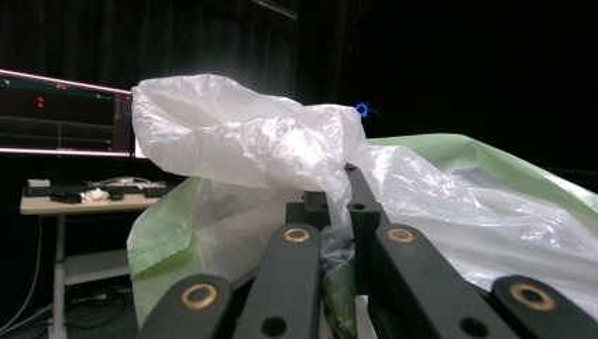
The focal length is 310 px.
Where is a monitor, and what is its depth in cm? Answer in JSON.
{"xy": [65, 117], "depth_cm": 141.5}
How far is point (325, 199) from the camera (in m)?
0.09
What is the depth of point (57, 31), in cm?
154.1
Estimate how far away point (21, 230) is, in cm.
150.6
